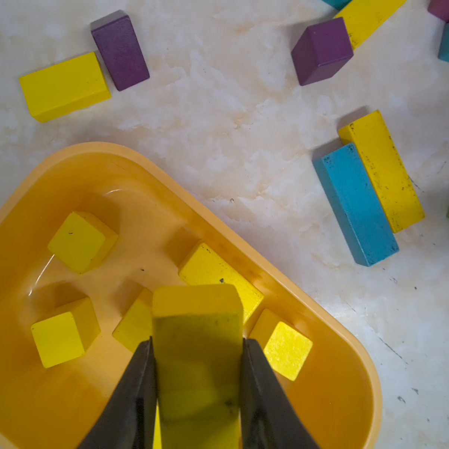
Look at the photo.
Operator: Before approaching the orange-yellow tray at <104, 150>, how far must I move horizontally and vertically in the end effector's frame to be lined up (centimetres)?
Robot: In the gripper's frame, pointing the fingers straight at the orange-yellow tray at <104, 150> calls for a shift of 5.0 cm left and 5.5 cm up.
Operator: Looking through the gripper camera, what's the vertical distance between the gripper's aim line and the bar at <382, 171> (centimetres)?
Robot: It's 2.6 cm up.
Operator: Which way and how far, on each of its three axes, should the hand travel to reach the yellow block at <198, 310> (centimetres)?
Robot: Head 0.1 cm right, 2.6 cm up and 0.4 cm back.
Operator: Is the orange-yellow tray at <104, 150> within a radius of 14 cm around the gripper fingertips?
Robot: yes
